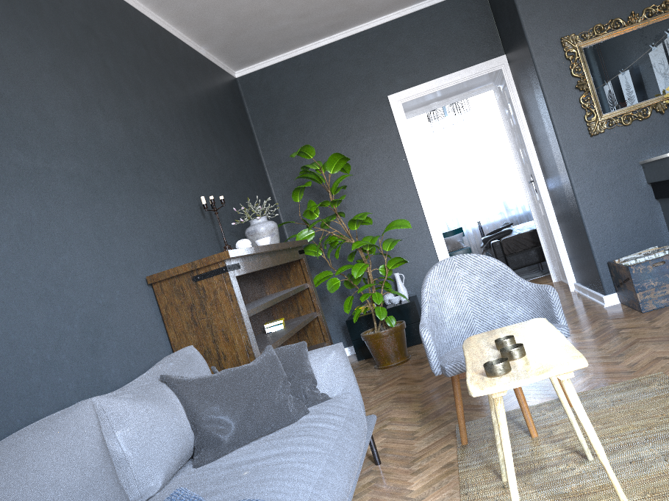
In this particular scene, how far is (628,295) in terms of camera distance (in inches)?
179

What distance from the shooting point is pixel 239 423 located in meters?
2.33

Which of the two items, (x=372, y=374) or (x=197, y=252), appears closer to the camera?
(x=197, y=252)

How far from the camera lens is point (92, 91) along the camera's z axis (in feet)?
11.1

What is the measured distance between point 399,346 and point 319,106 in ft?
8.40

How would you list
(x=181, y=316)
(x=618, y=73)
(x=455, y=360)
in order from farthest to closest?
(x=618, y=73) > (x=181, y=316) > (x=455, y=360)

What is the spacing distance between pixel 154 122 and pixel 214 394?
7.39 feet

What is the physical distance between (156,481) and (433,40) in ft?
16.7

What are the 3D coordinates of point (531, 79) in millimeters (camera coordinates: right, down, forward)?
(1569, -1363, 5218)

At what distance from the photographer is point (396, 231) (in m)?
6.29

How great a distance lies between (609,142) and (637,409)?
9.03ft

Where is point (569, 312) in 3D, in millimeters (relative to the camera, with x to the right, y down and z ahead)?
(1852, 490, 5123)

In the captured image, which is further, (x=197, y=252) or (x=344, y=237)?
(x=344, y=237)

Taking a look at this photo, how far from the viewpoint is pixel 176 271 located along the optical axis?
3236mm

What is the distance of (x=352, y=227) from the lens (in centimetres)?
526

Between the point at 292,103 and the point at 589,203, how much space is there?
2.97 meters

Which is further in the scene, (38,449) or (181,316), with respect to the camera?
(181,316)

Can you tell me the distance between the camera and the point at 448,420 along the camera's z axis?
11.0ft

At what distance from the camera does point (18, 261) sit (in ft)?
7.80

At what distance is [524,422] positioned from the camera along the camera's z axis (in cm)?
295

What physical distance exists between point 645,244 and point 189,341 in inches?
137

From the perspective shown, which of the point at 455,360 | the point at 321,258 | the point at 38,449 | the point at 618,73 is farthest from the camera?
the point at 321,258

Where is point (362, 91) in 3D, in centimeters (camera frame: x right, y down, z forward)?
(27, -153, 628)
